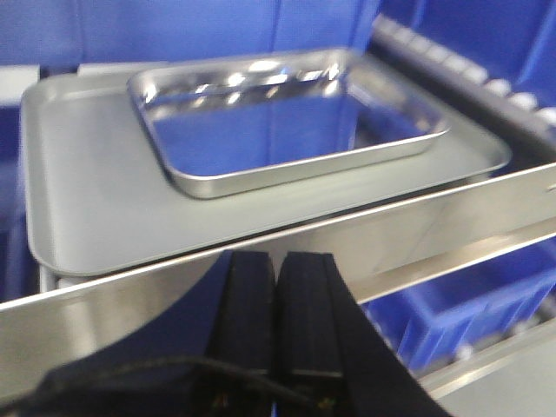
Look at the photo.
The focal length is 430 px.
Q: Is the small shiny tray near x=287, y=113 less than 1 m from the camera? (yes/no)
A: Yes
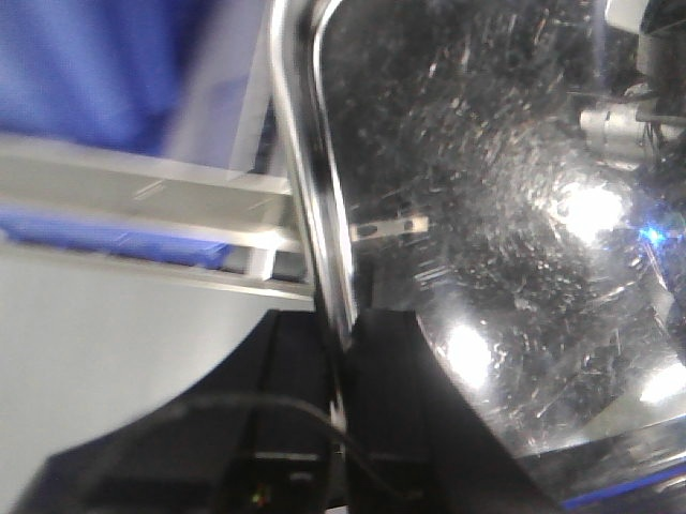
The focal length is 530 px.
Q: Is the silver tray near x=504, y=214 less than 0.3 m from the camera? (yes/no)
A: Yes
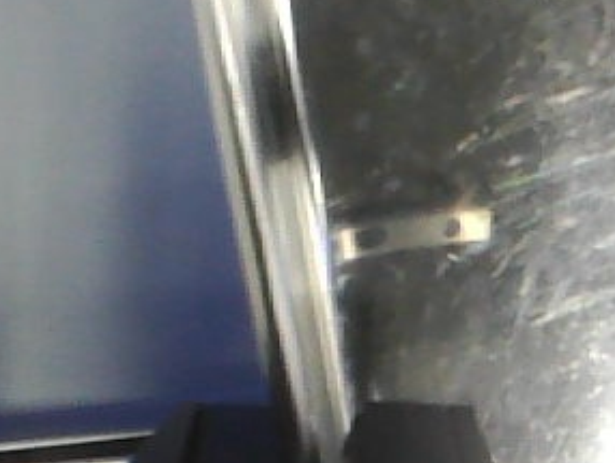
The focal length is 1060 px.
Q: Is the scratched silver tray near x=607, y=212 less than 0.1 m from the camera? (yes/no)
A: No
